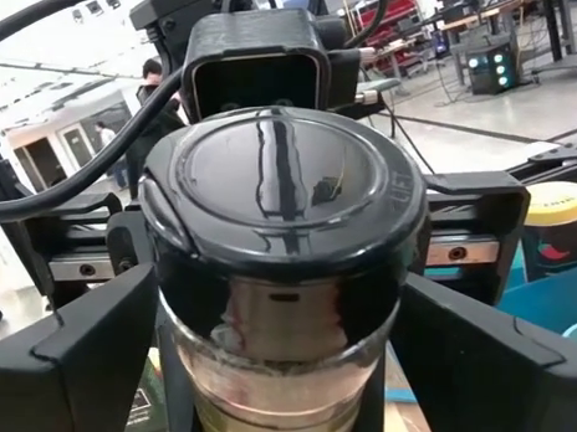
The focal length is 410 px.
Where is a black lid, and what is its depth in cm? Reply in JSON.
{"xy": [285, 190], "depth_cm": 5.9}
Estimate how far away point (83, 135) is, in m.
4.267
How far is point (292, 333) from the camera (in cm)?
5.7
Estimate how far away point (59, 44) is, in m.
3.998
